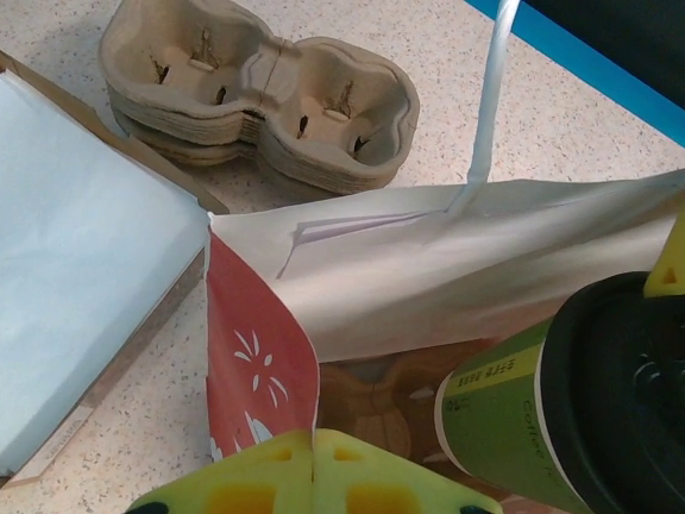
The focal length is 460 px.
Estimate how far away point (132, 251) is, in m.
0.321
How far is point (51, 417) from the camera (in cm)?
28.0
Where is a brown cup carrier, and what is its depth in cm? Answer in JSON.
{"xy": [213, 89], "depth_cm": 34.2}
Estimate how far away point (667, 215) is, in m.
0.146
